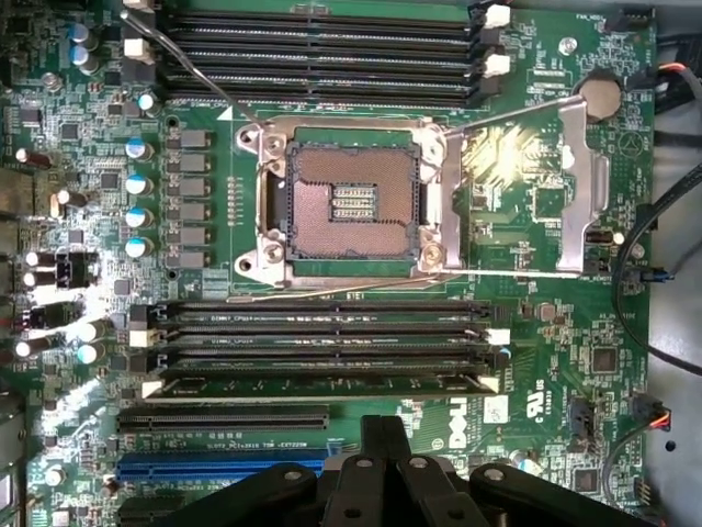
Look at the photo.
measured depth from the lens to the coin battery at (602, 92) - 19.6 centimeters
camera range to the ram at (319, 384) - 18.2 centimeters
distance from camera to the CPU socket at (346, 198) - 19.3 centimeters
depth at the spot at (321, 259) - 19.2 centimeters
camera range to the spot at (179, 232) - 18.8 centimeters
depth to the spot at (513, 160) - 19.9 centimeters
